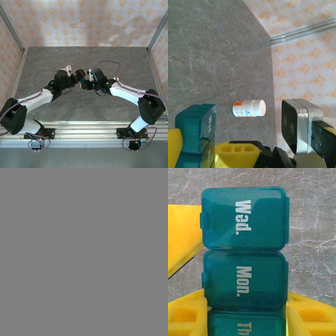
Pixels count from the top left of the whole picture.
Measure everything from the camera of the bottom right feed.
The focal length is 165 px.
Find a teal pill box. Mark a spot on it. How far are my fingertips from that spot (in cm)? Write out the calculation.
Where the fingertips would meet: pixel (249, 298), depth ≈ 9.3 cm
Teal pill box: pixel (244, 246), depth ≈ 7.4 cm
Forward = object depth − fingertip depth = 7.4 − 9.3 = -1.9 cm
Right of the fingertips ≈ -0.3 cm
Down from the fingertips ≈ -3.1 cm
Total distance = √(forward² + right² + down²) = √((-1.9)² + (-0.3)² + (-3.1)²) = 3.6 cm
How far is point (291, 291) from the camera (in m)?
0.194
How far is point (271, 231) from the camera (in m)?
0.072
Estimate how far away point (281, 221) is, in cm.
7.2
